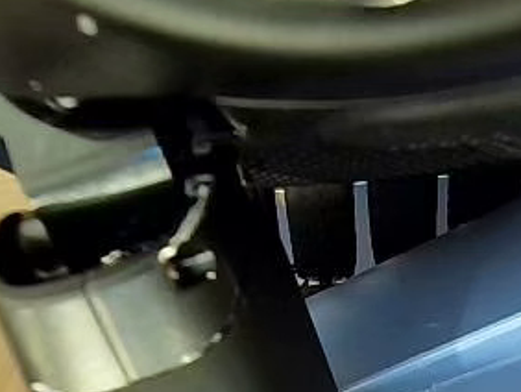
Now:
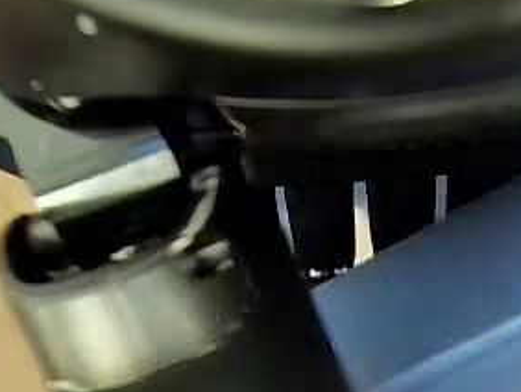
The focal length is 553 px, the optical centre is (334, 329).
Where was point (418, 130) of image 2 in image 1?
on the gripper
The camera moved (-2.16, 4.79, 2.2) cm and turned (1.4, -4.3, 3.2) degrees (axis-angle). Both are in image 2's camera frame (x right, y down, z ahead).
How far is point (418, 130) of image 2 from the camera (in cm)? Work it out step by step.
Same point in image 1: it moves with the camera, so can't triangulate
Depth ≈ 6.3 cm
